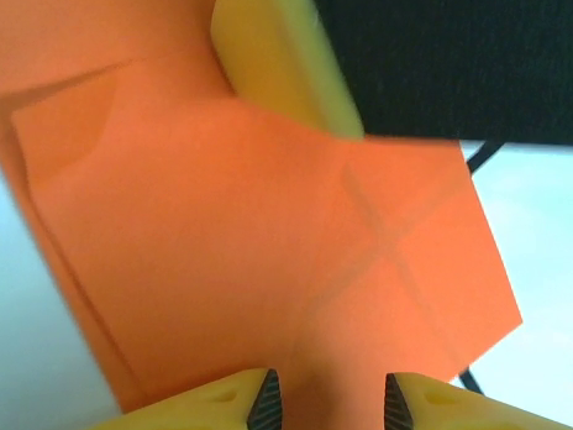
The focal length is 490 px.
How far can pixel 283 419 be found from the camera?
98mm

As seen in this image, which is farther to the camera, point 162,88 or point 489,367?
point 489,367

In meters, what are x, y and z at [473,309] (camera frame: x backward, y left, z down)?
(-0.121, -0.048, 0.024)

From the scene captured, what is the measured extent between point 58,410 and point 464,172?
102mm

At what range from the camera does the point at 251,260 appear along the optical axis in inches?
3.85

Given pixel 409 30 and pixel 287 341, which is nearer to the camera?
pixel 409 30

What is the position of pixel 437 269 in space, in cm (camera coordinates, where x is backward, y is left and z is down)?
(-11.7, -3.7, 1.3)

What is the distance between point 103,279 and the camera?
87 mm

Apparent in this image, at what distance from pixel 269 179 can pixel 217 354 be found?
3.6 centimetres

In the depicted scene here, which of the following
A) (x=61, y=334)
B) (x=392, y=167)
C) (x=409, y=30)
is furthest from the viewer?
(x=392, y=167)

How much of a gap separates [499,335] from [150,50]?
0.107m

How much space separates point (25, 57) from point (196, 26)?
3.1 centimetres

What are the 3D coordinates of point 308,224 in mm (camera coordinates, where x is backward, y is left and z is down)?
(-104, -5, 2)

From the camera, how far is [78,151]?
0.087m

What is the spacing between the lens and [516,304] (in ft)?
0.417

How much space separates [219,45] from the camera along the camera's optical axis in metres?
0.094

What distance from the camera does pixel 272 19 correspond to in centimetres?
6.8

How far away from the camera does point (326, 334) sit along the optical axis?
10.3 centimetres

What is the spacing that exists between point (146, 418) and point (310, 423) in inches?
1.56

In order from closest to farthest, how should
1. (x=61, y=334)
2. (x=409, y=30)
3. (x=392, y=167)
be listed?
(x=409, y=30)
(x=61, y=334)
(x=392, y=167)

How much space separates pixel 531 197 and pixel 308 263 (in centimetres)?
7.3

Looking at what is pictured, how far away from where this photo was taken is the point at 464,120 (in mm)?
59

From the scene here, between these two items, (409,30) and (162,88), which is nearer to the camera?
(409,30)
